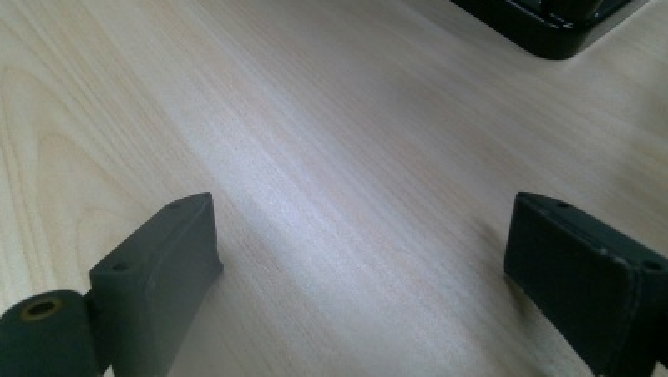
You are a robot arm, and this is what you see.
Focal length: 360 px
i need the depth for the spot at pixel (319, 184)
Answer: Depth: 114 mm.
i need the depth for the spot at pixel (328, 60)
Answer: Depth: 141 mm.
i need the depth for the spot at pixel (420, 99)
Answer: Depth: 131 mm.
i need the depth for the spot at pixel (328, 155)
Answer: Depth: 119 mm.
